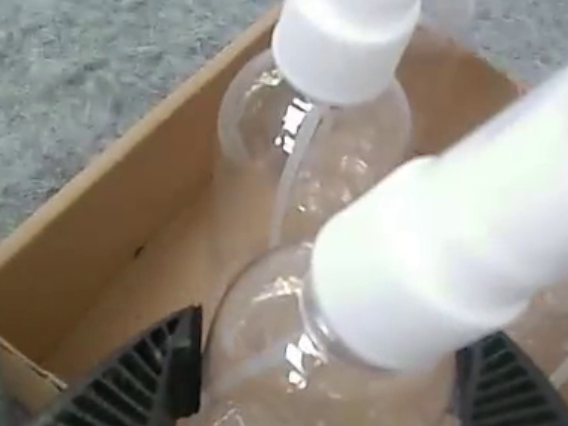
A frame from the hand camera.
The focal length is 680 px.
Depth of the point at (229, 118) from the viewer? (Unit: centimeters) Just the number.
15.2
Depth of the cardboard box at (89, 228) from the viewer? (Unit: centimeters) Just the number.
18.5
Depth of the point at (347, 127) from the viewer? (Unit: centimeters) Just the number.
13.4
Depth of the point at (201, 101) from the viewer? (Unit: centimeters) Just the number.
20.6
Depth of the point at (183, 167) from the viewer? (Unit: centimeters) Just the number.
22.0
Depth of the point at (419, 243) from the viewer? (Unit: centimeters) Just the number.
7.3
